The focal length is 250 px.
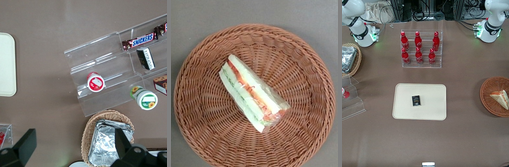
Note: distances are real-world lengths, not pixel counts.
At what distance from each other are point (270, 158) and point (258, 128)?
0.139 m

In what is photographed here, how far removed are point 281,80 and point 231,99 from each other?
105 millimetres

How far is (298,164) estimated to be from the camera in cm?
47.4

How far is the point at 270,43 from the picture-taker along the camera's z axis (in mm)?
458

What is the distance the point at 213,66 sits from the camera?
487mm

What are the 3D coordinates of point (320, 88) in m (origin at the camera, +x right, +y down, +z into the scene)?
(0.119, 0.008, 0.449)

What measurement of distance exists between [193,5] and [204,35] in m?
0.058

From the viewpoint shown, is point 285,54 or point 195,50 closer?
point 195,50

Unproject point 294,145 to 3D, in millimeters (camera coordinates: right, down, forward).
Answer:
(80, 124, 494)

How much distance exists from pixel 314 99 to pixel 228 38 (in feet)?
0.646

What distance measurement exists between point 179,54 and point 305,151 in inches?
12.07

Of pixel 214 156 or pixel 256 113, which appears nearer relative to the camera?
pixel 256 113

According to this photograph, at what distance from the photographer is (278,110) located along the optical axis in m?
0.383

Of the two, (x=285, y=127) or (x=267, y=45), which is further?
(x=285, y=127)

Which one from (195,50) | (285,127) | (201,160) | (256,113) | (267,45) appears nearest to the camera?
(256,113)

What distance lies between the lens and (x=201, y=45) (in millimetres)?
434

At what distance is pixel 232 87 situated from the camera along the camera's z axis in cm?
44.2

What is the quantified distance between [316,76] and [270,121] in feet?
0.405

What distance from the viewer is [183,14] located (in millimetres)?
482

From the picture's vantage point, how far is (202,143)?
492 millimetres

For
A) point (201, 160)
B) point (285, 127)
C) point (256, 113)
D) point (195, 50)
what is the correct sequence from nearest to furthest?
point (256, 113) < point (195, 50) < point (285, 127) < point (201, 160)

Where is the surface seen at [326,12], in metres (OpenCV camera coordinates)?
(0.134, -0.131, 0.463)

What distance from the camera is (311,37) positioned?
47.4cm
